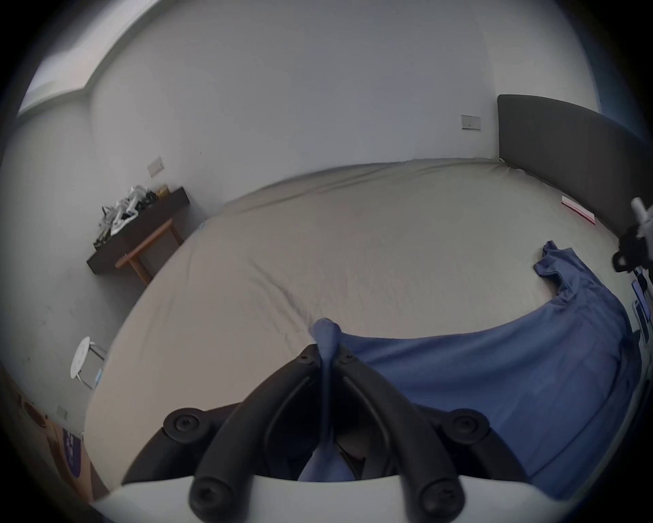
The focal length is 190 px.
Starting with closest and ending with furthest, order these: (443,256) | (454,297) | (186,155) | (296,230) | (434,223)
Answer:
(454,297)
(443,256)
(434,223)
(296,230)
(186,155)

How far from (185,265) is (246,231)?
0.27 metres

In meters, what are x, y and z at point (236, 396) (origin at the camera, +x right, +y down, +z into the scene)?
(-0.130, 0.193, 0.215)

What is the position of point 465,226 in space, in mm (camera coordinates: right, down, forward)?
(349, -90, 402)

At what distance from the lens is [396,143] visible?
0.95 metres

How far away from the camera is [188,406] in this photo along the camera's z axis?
0.20 m

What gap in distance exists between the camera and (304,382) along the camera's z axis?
2.87 inches

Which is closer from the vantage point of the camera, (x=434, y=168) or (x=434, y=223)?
(x=434, y=223)

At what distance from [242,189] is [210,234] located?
1.656 feet

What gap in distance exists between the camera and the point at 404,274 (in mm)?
335

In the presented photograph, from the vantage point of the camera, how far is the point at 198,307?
15.05 inches

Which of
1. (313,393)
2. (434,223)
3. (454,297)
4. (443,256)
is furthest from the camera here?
(434,223)

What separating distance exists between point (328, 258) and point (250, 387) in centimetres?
29.2

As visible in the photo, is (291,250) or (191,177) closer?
(291,250)

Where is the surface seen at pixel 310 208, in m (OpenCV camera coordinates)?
(-0.060, -0.190, 0.670)

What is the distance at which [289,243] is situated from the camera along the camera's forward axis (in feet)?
1.66

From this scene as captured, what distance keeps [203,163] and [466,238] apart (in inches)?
55.33

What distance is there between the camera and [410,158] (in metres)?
1.00

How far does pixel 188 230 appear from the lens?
1276 millimetres

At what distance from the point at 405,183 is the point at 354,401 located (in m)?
0.80

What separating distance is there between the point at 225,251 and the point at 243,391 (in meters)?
0.46

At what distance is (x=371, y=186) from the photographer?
29.03 inches

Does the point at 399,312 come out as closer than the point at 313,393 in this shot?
No
